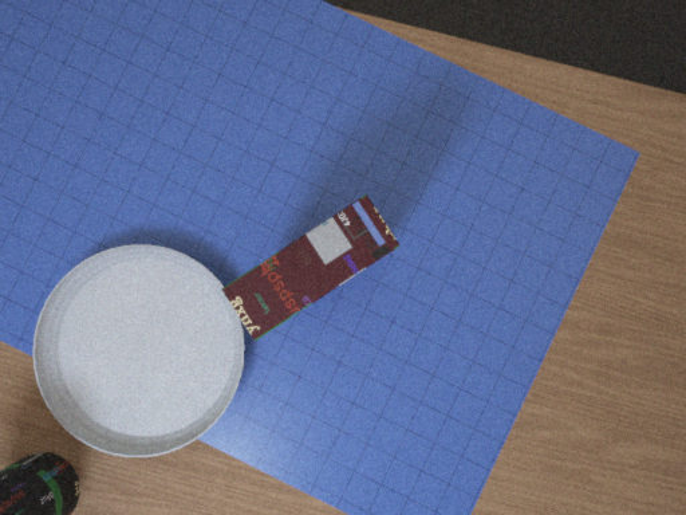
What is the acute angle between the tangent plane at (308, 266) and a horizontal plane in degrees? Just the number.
0
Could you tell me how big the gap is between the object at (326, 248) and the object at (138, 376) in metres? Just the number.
0.025
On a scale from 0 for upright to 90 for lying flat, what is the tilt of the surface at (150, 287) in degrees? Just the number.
90
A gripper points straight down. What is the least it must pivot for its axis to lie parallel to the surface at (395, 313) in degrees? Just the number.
90
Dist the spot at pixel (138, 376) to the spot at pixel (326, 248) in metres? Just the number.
0.243
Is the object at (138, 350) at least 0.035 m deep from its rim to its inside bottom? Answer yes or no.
no
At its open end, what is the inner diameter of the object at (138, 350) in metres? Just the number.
0.176
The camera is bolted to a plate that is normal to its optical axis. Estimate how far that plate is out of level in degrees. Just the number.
2
